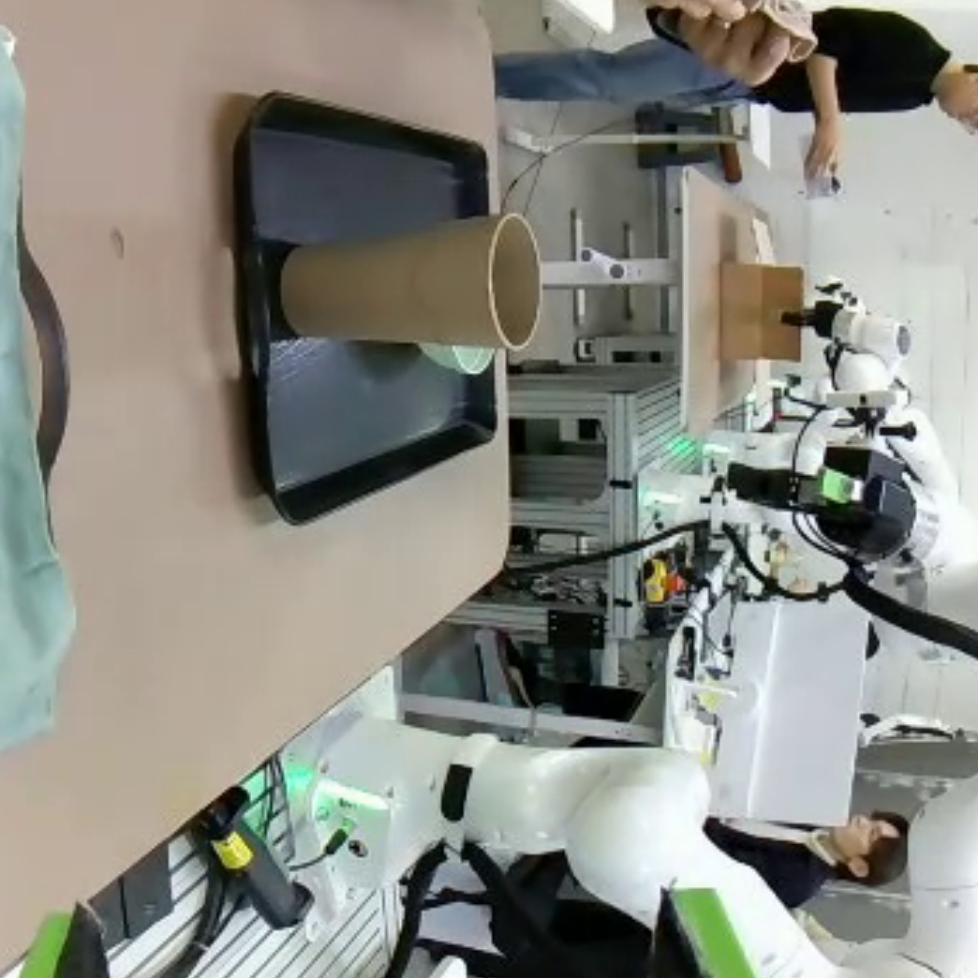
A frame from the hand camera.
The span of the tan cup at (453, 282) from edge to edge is 7 cm.
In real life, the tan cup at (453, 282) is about 17 cm long.
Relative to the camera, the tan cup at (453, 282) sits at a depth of 59 cm.
